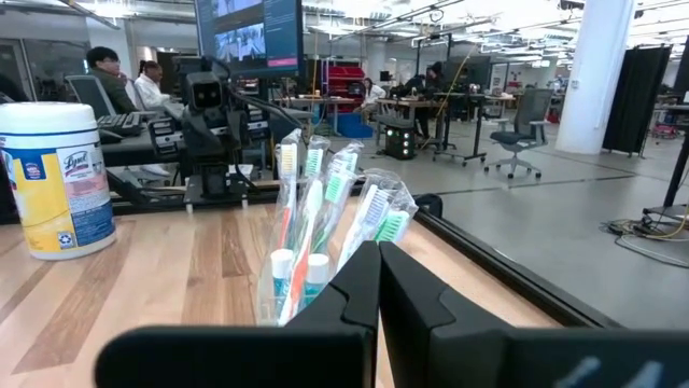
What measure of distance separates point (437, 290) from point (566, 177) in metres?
5.37

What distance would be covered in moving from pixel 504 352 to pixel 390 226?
198 mm

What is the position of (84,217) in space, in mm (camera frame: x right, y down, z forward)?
(-371, 31, 494)

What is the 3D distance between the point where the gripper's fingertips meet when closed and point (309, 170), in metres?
0.25

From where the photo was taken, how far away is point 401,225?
8.94 inches

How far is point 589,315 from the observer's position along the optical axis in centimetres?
38.3

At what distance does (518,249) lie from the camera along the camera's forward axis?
2614 mm

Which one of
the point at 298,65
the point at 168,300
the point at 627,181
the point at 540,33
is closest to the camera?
the point at 168,300

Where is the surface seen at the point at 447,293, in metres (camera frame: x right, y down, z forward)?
(0.021, 0.020, 0.070)

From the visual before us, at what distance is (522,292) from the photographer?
0.45 m

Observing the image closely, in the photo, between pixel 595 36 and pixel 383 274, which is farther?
pixel 595 36

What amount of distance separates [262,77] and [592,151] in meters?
5.83

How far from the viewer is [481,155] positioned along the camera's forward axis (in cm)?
499.8

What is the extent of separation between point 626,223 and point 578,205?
0.49 meters

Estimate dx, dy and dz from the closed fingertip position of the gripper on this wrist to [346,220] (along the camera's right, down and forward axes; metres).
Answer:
(-0.005, 0.030, 0.563)

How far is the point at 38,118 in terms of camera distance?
17.33 inches

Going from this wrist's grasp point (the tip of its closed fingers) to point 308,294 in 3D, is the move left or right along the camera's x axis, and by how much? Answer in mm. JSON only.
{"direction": "left", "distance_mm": 41}

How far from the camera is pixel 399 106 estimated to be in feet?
17.72

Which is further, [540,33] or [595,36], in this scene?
[540,33]

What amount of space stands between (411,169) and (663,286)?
288.4 centimetres

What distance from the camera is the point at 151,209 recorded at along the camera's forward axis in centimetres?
68.1

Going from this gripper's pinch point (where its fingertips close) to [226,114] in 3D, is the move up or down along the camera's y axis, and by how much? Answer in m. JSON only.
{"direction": "up", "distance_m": 0.146}

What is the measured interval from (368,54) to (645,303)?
5.04 meters

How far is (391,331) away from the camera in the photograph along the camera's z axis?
0.09 m

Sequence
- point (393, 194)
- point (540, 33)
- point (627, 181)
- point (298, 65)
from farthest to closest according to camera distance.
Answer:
point (540, 33) → point (627, 181) → point (298, 65) → point (393, 194)

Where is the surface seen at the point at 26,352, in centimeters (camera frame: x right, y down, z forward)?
(-30.3, 15.0, 33.0)

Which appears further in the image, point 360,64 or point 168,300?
point 360,64
